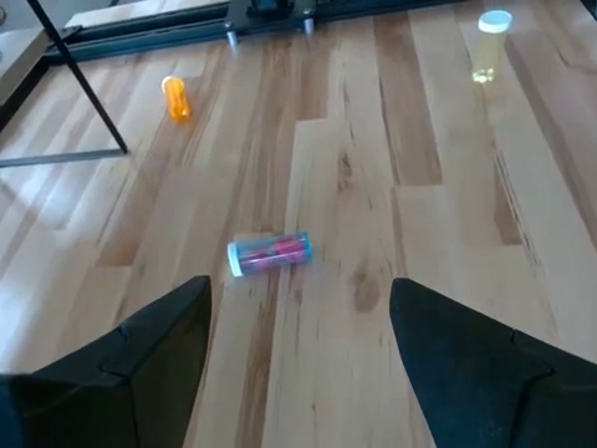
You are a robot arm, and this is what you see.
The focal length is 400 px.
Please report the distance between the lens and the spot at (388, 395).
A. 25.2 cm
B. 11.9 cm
A
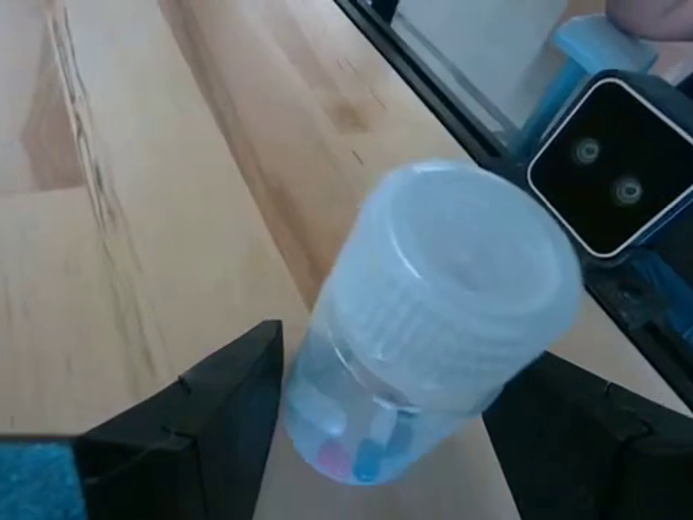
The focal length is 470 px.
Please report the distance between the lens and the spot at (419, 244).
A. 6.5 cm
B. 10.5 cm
A
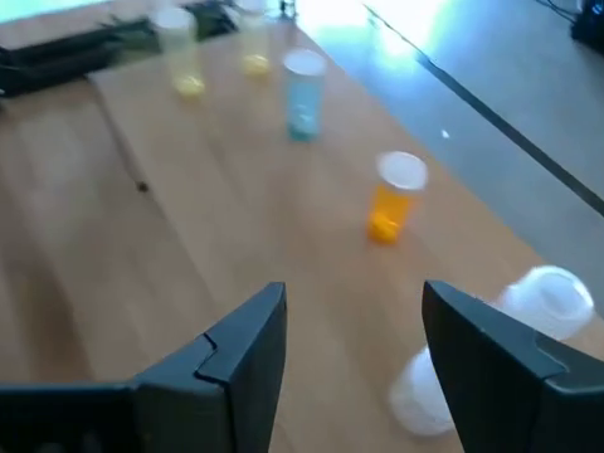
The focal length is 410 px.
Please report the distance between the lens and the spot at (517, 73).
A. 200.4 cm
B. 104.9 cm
A
